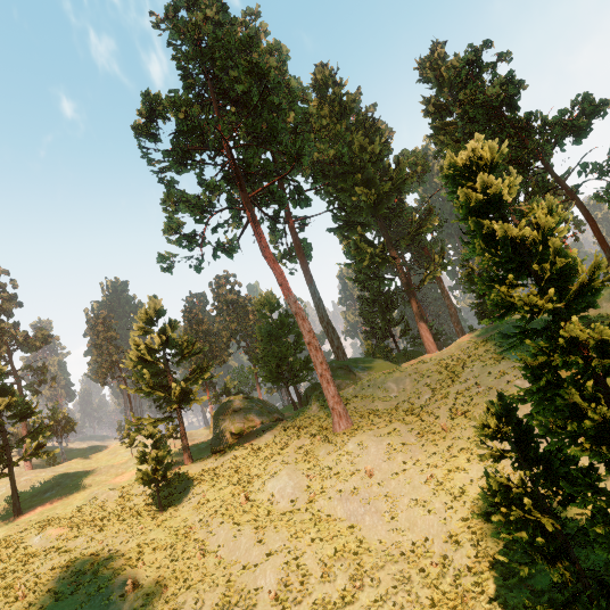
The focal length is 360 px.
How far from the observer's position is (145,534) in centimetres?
2419

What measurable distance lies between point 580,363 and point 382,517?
52.5 feet

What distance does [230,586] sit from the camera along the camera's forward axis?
1840 centimetres

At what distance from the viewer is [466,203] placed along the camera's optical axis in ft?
36.2

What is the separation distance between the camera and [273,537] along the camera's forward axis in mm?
20800

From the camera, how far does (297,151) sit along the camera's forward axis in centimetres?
3464

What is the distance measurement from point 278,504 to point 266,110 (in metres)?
36.8

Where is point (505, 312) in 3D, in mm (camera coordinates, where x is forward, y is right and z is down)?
(10455, 5863, 210)

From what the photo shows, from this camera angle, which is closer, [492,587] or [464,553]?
[492,587]

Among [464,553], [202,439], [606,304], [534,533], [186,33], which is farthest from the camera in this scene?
[202,439]

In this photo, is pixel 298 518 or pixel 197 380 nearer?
pixel 298 518

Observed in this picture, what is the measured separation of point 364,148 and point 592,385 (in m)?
49.3

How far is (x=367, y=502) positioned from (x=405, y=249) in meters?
49.7

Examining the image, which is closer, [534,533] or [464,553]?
[534,533]

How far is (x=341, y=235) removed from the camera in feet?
173

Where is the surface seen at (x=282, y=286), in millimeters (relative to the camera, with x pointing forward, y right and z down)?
(32002, -1879, -1662)

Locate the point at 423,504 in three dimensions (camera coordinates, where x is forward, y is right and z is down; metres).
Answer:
(20.43, 6.79, 11.32)

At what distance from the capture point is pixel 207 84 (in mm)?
42489

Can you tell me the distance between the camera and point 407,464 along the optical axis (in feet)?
77.2

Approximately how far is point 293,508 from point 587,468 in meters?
17.3

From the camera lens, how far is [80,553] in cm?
2343

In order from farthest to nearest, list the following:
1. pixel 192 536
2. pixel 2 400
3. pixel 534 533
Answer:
pixel 2 400, pixel 192 536, pixel 534 533

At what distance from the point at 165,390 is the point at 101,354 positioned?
3847 centimetres
